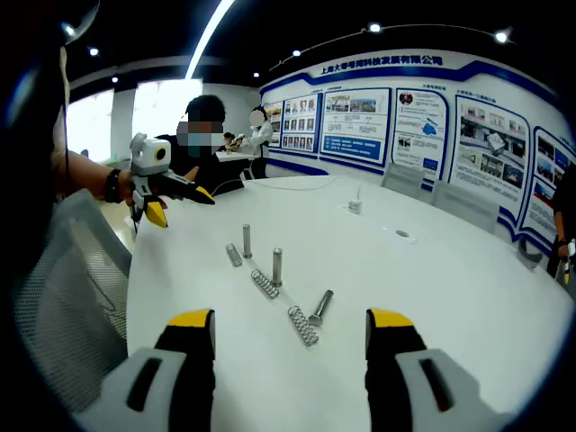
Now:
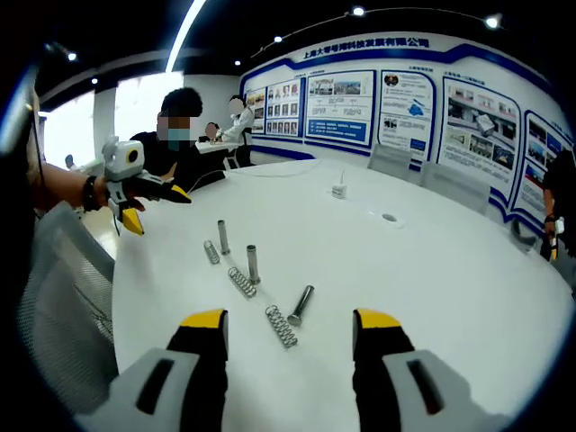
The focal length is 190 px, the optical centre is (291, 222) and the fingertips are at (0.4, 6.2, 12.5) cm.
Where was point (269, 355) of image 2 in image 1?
[290, 353]
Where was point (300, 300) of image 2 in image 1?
[320, 302]
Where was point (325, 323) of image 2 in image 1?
[343, 325]
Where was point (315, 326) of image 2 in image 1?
[334, 327]
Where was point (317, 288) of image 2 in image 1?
[335, 292]
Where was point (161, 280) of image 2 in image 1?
[180, 277]
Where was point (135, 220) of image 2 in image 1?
[160, 213]
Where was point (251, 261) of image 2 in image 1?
[276, 265]
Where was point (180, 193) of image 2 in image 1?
[204, 195]
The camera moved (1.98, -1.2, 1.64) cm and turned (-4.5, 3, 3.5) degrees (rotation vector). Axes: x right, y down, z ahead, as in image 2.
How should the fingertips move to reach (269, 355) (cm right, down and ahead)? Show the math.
In image 1: (290, 353)
Lens distortion: too large to triangulate
Estimated depth ≈ 15.4 cm
Right of the camera ≈ -2.2 cm
Down from the camera ≈ 13.3 cm
Offset = (right, down, depth) − fingertips = (-2.2, 13.3, 15.4) − (0.4, 6.2, 12.5) = (-2.6, 7.1, 2.9) cm
Is that point where the fingertips would close? no
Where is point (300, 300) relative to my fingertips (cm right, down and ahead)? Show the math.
In image 1: (320, 302)
Lens distortion: too large to triangulate
Estimated depth ≈ 21.3 cm
Right of the camera ≈ 1.0 cm
Down from the camera ≈ 9.3 cm
Offset = (right, down, depth) − fingertips = (1.0, 9.3, 21.3) − (0.4, 6.2, 12.5) = (0.6, 3.1, 8.8) cm
Is that point where the fingertips would close? no
